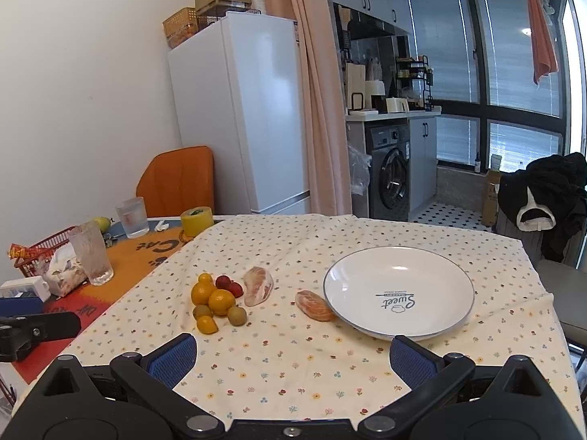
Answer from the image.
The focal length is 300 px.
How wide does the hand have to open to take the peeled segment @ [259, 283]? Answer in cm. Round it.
4cm

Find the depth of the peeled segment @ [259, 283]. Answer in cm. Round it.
46cm

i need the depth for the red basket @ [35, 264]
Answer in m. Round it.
0.54m

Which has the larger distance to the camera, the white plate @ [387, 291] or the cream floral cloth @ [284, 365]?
the white plate

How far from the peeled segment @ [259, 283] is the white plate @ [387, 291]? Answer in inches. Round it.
8in

